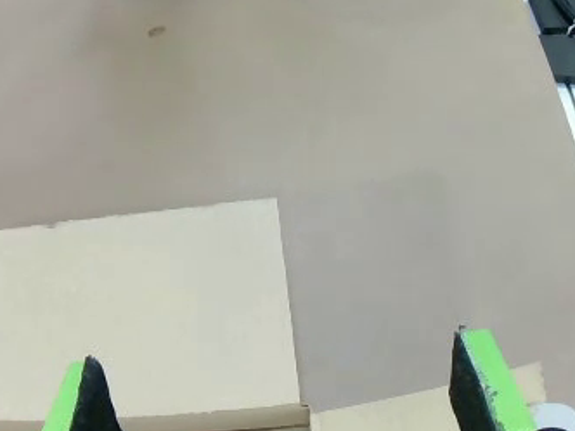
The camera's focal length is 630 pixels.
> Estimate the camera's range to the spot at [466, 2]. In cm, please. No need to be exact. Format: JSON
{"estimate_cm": 56}
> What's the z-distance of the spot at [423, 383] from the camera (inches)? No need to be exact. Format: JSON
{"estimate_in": 17}
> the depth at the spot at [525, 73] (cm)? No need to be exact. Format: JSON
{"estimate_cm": 53}
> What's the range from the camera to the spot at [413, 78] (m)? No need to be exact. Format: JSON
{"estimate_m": 0.53}
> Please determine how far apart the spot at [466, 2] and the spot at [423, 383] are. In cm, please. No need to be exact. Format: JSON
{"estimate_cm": 36}
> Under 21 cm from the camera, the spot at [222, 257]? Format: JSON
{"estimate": false}
